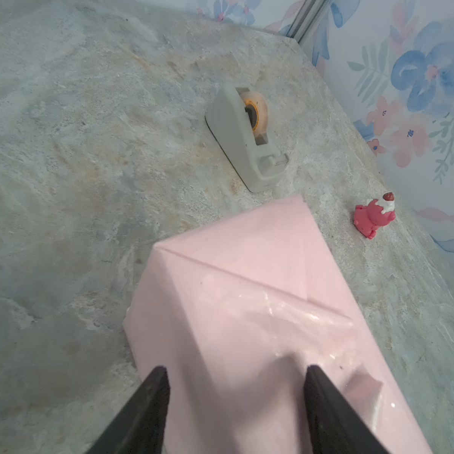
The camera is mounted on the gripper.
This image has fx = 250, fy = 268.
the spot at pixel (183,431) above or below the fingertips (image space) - below
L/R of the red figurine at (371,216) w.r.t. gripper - right
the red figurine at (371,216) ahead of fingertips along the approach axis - 26.9 centimetres
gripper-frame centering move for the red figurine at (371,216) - 18.8 centimetres right, 5.9 centimetres down
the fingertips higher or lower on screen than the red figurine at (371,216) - lower
